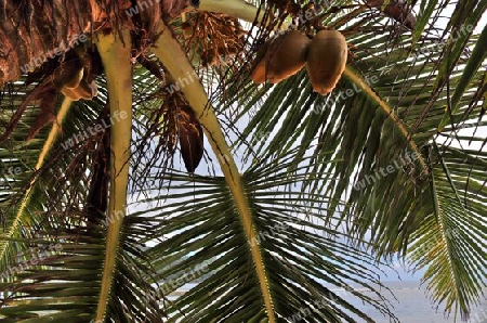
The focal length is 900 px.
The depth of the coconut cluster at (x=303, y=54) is 346.2 cm.
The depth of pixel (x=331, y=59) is 340.1 cm.
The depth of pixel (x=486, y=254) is 487.4 cm.
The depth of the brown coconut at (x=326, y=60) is 340.4 cm.
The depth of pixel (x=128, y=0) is 339.5 cm.
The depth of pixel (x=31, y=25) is 304.1 cm.
